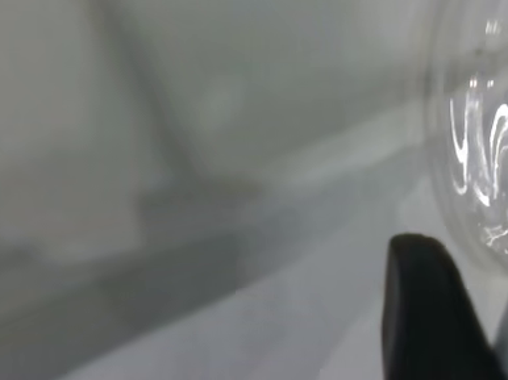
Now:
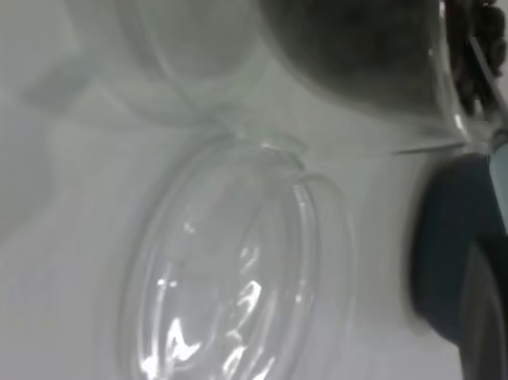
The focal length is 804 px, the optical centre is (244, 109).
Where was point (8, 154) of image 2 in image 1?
out of view
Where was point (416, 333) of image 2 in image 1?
out of view
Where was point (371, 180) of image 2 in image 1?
out of view
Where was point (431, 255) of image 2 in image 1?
out of view
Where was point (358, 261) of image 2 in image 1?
out of view
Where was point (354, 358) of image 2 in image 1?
out of view
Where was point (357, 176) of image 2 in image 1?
out of view
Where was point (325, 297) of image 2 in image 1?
out of view
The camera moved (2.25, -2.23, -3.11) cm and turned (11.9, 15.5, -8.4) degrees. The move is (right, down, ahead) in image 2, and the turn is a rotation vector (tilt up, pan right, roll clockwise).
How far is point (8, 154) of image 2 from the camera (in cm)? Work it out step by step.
In image 1: out of view, so can't triangulate
Estimated depth ≈ 16.2 cm
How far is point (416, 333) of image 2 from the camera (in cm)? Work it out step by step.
In image 1: out of view, so can't triangulate
Estimated depth ≈ 37.5 cm
